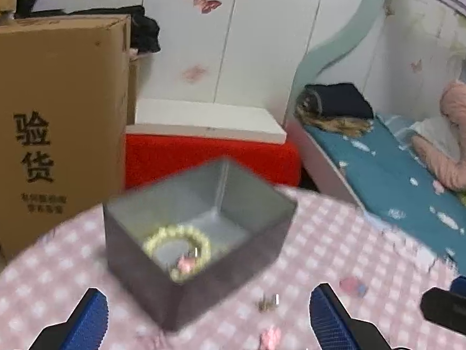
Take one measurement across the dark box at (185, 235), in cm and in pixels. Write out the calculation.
Physical size ≈ 16.1 cm
Edge pixels: (121, 282), (263, 179)
Apparent size = √((263 − 121)² + (282 − 179)²) = 175 px
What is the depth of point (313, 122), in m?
1.407
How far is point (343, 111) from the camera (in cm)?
135.3
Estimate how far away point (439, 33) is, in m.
1.345
